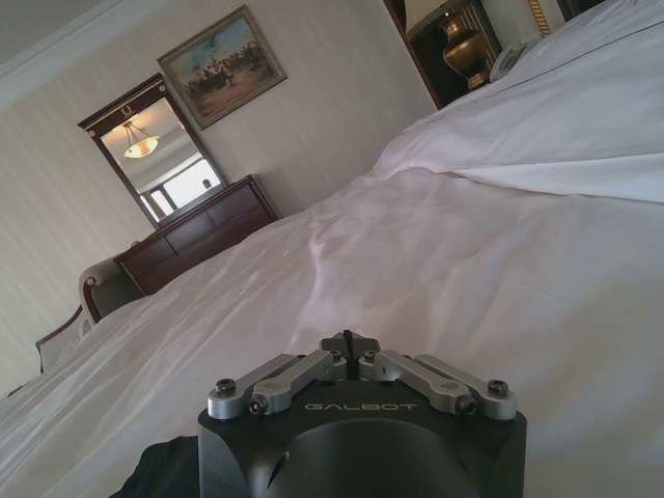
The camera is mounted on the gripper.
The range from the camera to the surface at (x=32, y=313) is 10.9 ft.
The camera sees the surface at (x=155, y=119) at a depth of 10.2 ft.
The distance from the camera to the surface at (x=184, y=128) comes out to 10.3 ft.
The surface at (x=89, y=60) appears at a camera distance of 9.9 ft.
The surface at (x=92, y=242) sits 10.7 ft from the camera.
